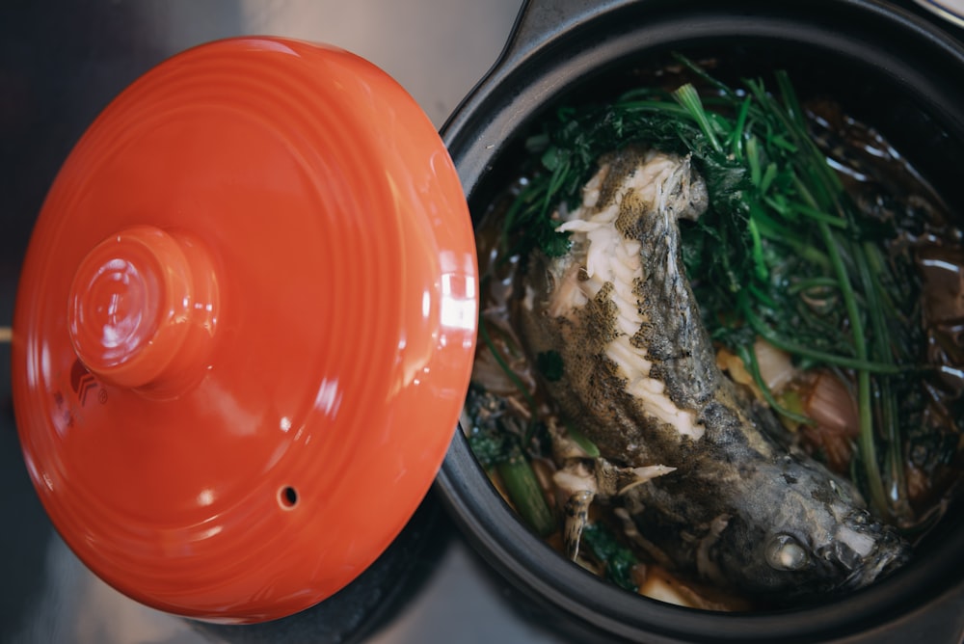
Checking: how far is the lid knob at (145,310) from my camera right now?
Approximately 0.293 meters.

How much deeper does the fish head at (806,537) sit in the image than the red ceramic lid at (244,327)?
Approximately 0.098 meters.

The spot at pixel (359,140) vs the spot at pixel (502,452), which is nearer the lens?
The spot at pixel (359,140).

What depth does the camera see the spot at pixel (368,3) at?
Approximately 0.437 meters.

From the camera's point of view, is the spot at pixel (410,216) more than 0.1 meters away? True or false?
True.

